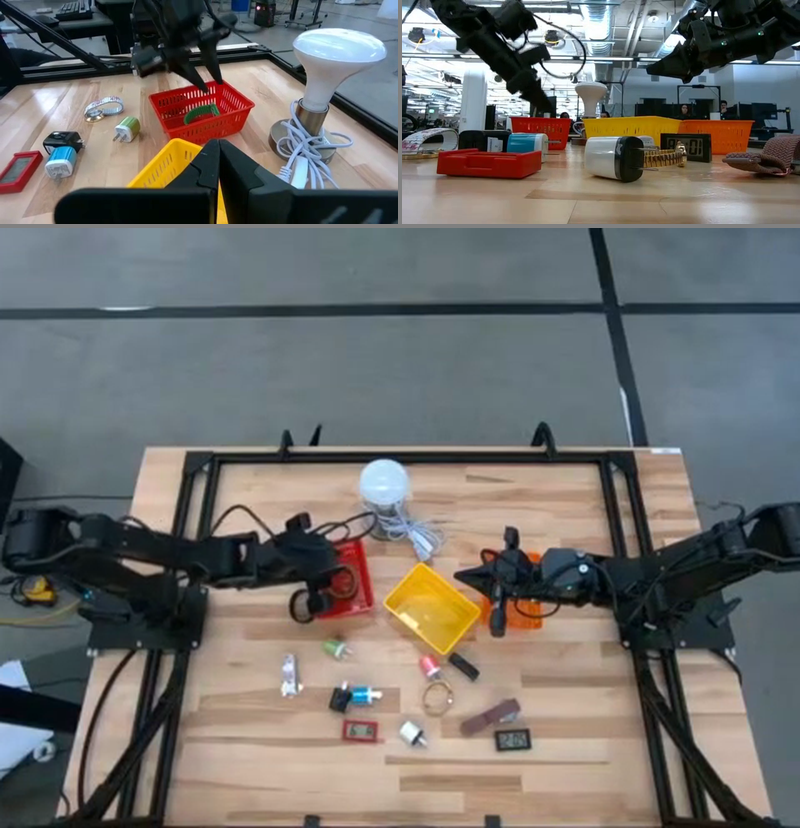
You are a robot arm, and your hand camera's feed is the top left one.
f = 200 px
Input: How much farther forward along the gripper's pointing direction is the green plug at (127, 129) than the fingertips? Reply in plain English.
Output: Counting only the direction the gripper points, the green plug at (127, 129) is ahead of the jaw tips by 203 millimeters.
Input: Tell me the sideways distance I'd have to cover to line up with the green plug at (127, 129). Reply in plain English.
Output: The off-center distance of the green plug at (127, 129) from the gripper centerline is 129 millimeters left.
